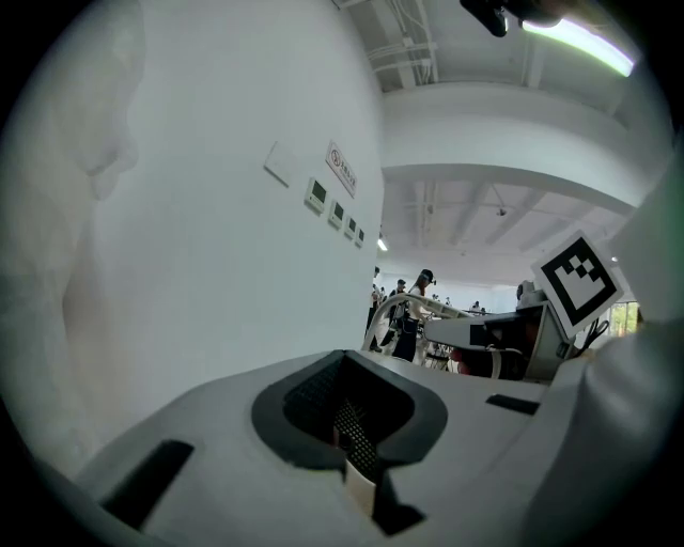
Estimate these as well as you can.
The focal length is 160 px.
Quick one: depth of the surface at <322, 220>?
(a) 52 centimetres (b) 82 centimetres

a

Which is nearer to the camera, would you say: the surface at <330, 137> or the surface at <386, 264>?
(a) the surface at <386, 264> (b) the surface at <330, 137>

b

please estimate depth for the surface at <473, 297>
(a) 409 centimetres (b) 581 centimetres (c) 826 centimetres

a

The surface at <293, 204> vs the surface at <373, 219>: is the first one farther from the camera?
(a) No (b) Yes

a

